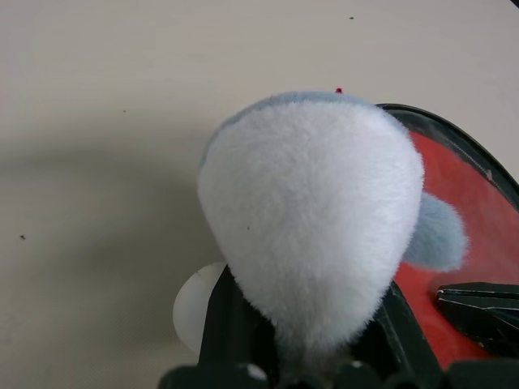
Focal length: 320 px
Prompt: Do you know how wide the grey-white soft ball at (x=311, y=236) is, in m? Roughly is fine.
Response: 0.05 meters, roughly.

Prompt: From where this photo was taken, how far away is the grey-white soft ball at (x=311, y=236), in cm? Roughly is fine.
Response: About 6 centimeters.

